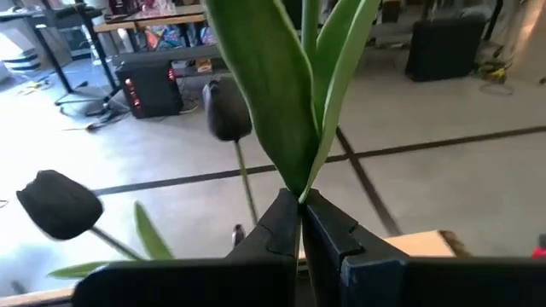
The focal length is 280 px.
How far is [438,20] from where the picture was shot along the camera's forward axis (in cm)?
269.7

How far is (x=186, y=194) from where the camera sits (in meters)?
1.848

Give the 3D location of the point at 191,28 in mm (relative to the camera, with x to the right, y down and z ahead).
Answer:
(-892, -1280, 2823)

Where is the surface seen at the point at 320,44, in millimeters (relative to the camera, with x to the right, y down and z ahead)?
(15, -40, 101)

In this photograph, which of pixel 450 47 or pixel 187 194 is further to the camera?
pixel 450 47

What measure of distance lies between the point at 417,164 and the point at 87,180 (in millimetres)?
2412

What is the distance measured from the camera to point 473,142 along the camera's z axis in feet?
6.775

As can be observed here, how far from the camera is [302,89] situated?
8.9 centimetres

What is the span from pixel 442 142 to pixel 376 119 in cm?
55.3

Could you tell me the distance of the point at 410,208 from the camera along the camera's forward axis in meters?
1.613

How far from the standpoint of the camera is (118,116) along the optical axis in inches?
113.59

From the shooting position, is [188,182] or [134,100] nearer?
[188,182]

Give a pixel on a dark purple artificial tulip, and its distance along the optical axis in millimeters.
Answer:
[227, 108], 192 millimeters

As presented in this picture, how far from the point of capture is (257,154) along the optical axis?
2.127 metres

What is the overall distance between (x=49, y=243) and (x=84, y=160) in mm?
868

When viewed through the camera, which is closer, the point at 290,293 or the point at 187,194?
the point at 290,293

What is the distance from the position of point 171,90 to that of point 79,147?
3.145 feet

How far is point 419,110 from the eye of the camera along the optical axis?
2.497 metres
